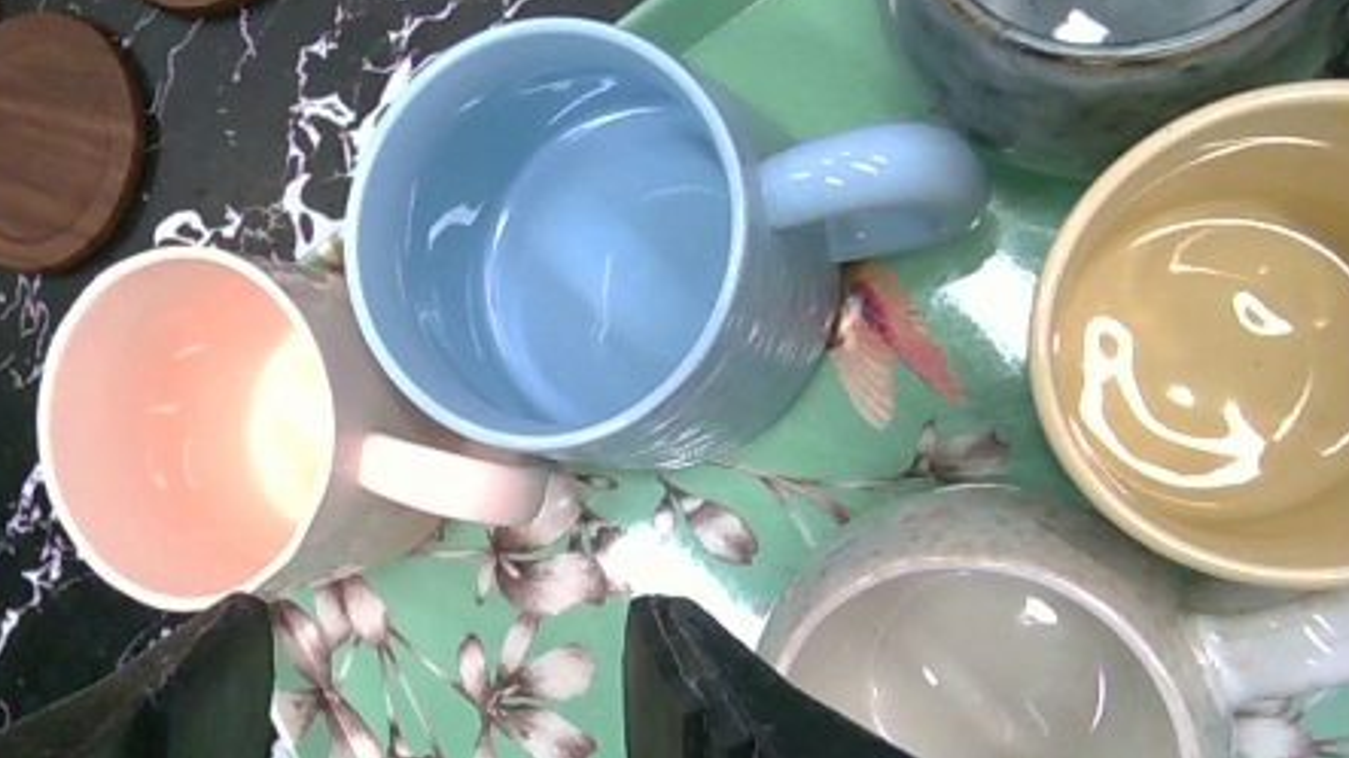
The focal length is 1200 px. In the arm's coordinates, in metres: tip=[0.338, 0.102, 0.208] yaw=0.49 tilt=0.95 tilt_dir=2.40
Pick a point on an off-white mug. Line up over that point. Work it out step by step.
Off-white mug: at (979, 622)
Where the gripper would land: (751, 539)
Gap right in the image ≈ 0.058 m
Gap up in the image ≈ -0.019 m
Image right, in the arm's axes = (cos(yaw), sin(yaw)) = (cos(0.49), sin(0.49)) = (0.882, 0.471)
Image up, in the arm's axes = (-sin(yaw), cos(yaw)) = (-0.471, 0.882)
Move = gap right × image right + gap up × image up = 0.058 × (0.882, 0.471) + (-0.019) × (-0.471, 0.882) = (0.060, 0.011) m
Goal = tip + move = (0.338, 0.102) + (0.060, 0.011) = (0.398, 0.113) m
Length of the move = √(0.060² + 0.011²) = 0.061 m
Lined up to begin with (within 0.02 m)? 0.061 ≥ 0.02, so no
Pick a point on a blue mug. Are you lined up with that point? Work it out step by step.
Blue mug: at (592, 254)
Where the gripper would land: (751, 539)
Gap right in the image ≈ -0.043 m
Gap up in the image ≈ 0.079 m
Image right, in the arm's axes = (cos(yaw), sin(yaw)) = (cos(0.49), sin(0.49)) = (0.882, 0.471)
Image up, in the arm's axes = (-sin(yaw), cos(yaw)) = (-0.471, 0.882)
Move = gap right × image right + gap up × image up = -0.043 × (0.882, 0.471) + 0.079 × (-0.471, 0.882) = (-0.075, 0.049) m
Goal = tip + move = (0.338, 0.102) + (-0.075, 0.049) = (0.263, 0.151) m
Length of the move = √((-0.075)² + 0.049²) = 0.090 m
Lined up (within 0.02 m)? 0.090 ≥ 0.02, so no
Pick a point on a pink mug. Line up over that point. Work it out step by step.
Pink mug: at (226, 439)
Where the gripper would land: (751, 539)
Gap right in the image ≈ -0.152 m
Gap up in the image ≈ 0.028 m
Image right, in the arm's axes = (cos(yaw), sin(yaw)) = (cos(0.49), sin(0.49)) = (0.882, 0.471)
Image up, in the arm's axes = (-sin(yaw), cos(yaw)) = (-0.471, 0.882)
Move = gap right × image right + gap up × image up = -0.152 × (0.882, 0.471) + 0.028 × (-0.471, 0.882) = (-0.147, -0.047) m
Goal = tip + move = (0.338, 0.102) + (-0.147, -0.047) = (0.191, 0.055) m
Length of the move = √((-0.147)² + (-0.047)²) = 0.154 m
Lined up to begin with (within 0.02 m)? 0.154 ≥ 0.02, so no
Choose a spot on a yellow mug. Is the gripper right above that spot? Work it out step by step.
Yellow mug: at (1256, 324)
Where the gripper would land: (751, 539)
Gap right in the image ≈ 0.115 m
Gap up in the image ≈ 0.051 m
Image right, in the arm's axes = (cos(yaw), sin(yaw)) = (cos(0.49), sin(0.49)) = (0.882, 0.471)
Image up, in the arm's axes = (-sin(yaw), cos(yaw)) = (-0.471, 0.882)
Move = gap right × image right + gap up × image up = 0.115 × (0.882, 0.471) + 0.051 × (-0.471, 0.882) = (0.077, 0.099) m
Goal = tip + move = (0.338, 0.102) + (0.077, 0.099) = (0.415, 0.201) m
Length of the move = √(0.077² + 0.099²) = 0.125 m
Lined up (within 0.02 m)? 0.125 ≥ 0.02, so no
